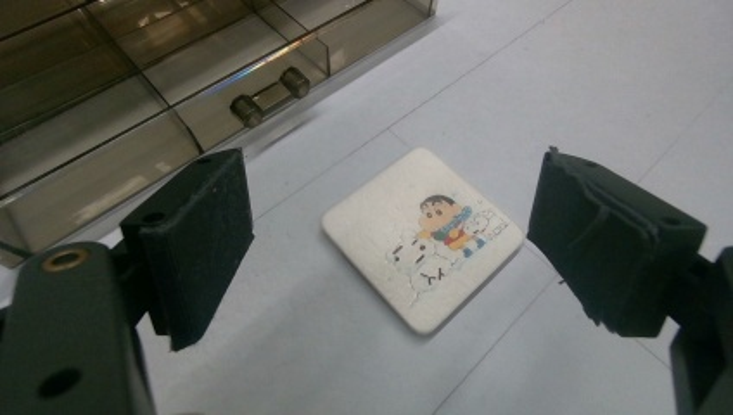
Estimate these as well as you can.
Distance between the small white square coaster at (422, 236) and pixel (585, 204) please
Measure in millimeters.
68 millimeters.

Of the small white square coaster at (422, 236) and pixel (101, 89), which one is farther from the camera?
Pixel (101, 89).

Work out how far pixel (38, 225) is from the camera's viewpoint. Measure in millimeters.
135 millimeters.

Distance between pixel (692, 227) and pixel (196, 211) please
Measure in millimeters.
90 millimeters.

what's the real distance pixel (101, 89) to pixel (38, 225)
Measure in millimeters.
80 millimeters.

